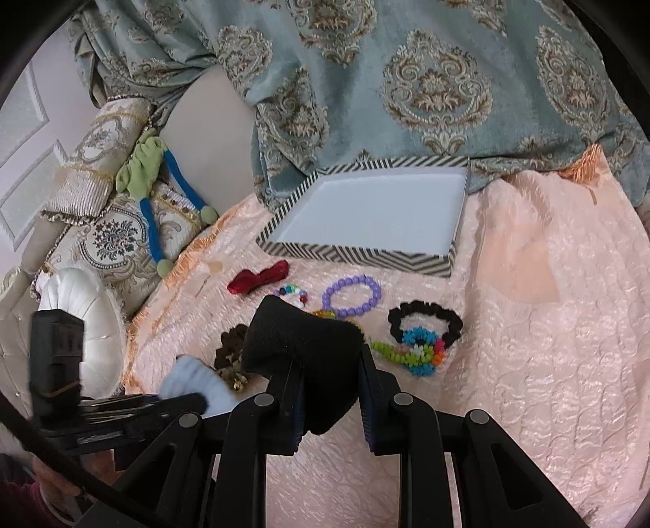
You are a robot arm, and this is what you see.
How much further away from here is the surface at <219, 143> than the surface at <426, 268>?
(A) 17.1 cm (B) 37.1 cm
(B)
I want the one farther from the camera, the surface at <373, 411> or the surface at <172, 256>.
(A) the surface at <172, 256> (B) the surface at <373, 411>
(A)
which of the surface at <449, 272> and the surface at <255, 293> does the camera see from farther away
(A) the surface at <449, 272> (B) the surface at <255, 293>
(B)
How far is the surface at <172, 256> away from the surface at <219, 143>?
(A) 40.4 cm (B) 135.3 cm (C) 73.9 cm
(A)
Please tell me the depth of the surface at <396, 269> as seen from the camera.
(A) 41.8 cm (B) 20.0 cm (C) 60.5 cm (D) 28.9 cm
(D)
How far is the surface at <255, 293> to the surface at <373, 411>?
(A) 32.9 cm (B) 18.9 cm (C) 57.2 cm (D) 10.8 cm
(A)
